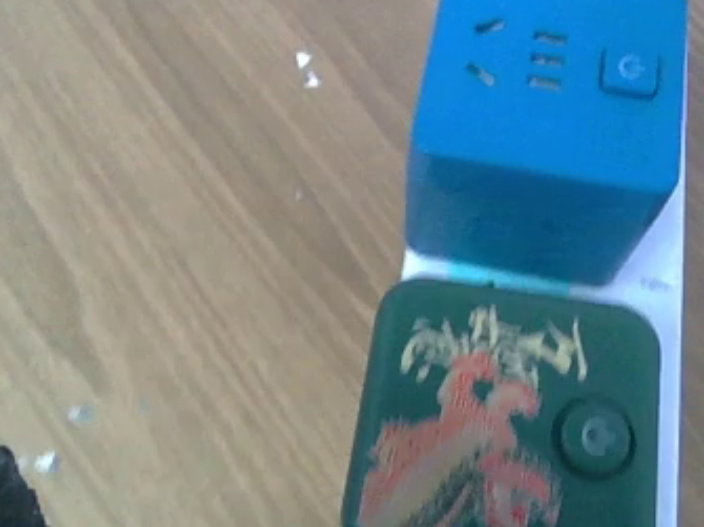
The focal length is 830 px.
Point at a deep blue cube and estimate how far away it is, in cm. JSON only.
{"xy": [547, 139], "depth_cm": 17.9}
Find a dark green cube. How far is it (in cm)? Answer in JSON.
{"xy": [505, 444], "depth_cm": 15.0}
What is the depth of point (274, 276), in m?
0.26
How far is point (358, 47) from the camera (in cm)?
29.4
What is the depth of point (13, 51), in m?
0.28
